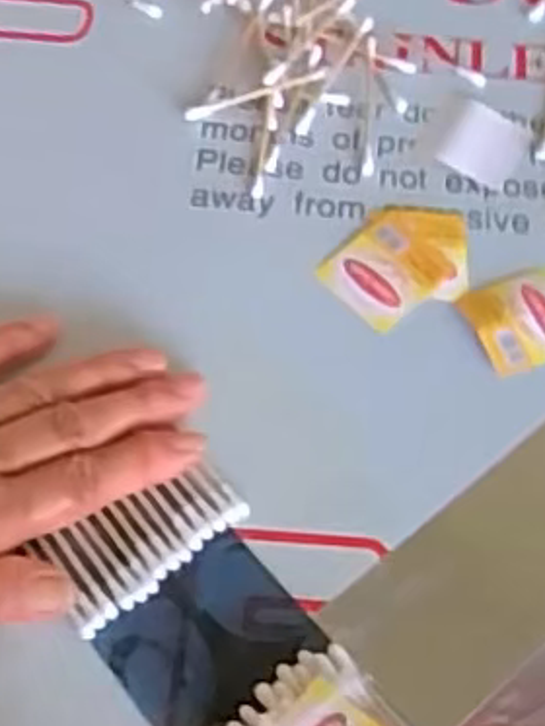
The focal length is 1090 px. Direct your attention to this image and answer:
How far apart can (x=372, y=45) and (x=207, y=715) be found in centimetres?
29.8

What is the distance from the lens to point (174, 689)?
352 mm

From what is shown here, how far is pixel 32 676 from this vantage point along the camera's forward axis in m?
0.35

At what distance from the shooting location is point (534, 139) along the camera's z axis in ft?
1.53

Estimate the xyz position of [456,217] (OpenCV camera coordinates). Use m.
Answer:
(0.076, -0.060, 0.447)

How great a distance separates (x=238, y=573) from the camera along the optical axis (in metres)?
0.37

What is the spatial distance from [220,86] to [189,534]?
0.673 ft

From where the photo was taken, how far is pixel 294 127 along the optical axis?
1.537 feet

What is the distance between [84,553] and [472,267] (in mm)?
189

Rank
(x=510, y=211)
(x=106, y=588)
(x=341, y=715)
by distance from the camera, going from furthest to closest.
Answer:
(x=510, y=211) > (x=106, y=588) > (x=341, y=715)

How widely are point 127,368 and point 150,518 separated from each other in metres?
0.06

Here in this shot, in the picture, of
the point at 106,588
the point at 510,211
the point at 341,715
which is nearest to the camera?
the point at 341,715

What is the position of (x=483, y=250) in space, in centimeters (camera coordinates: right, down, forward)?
(8.6, -4.6, 44.2)

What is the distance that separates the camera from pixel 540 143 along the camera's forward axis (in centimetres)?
46.3

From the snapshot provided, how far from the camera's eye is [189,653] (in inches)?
14.10

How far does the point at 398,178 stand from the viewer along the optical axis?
458 millimetres

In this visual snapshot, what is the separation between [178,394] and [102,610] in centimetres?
7.9

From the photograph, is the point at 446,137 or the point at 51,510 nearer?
the point at 51,510

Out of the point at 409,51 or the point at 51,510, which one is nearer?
the point at 51,510

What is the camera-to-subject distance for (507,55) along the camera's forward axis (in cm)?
49.3

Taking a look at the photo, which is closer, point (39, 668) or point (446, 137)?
point (39, 668)

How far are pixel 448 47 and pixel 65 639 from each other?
30.9 centimetres

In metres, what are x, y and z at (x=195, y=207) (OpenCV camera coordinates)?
(-0.031, -0.064, 0.451)
